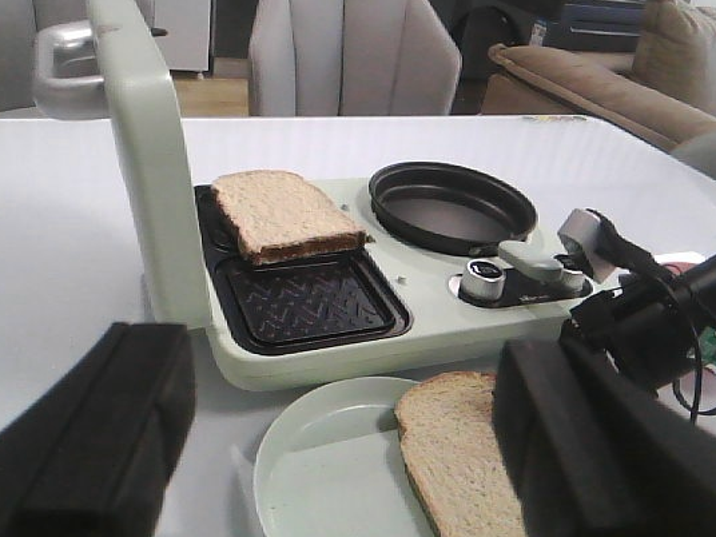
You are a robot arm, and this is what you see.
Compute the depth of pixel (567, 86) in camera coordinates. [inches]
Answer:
69.3in
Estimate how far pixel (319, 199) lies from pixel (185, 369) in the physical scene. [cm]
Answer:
50.6cm
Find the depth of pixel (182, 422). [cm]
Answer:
9.6cm
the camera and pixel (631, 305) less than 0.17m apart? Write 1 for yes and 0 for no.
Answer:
0
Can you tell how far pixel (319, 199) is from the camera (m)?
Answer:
0.596m
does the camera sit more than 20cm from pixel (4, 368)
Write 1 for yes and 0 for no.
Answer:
1
